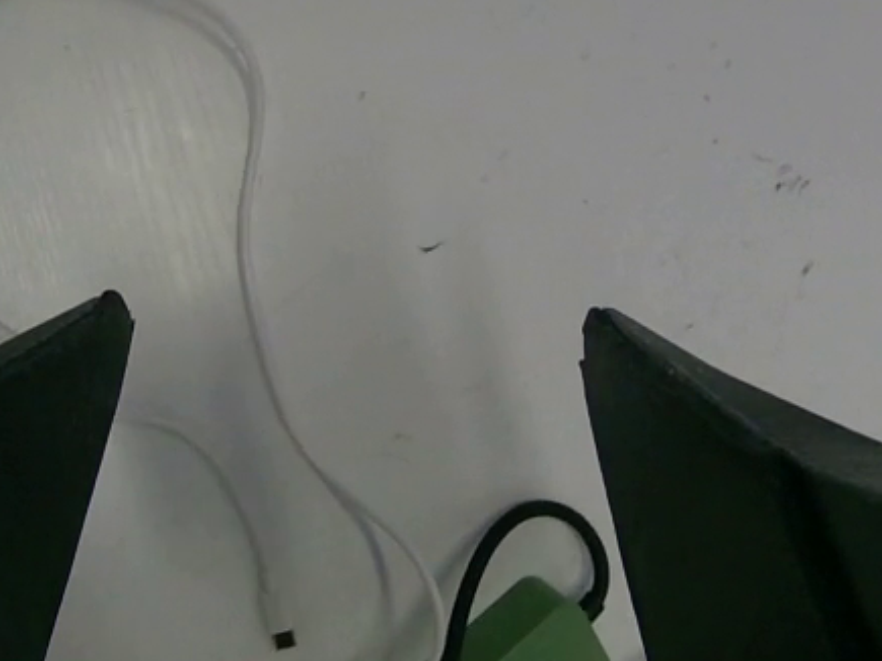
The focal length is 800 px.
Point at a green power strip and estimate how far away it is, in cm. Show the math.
Location: (534, 651)
Edges: (465, 642), (599, 642)
Apparent size = 599 - 465 = 134 px
Real size ≈ 5.5 cm
Distance from the camera = focal length * real size / apparent size = 800 * 5.5 / 134 = 32.8 cm
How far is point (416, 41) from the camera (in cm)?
34.1
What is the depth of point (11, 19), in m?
0.280
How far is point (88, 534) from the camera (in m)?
0.281
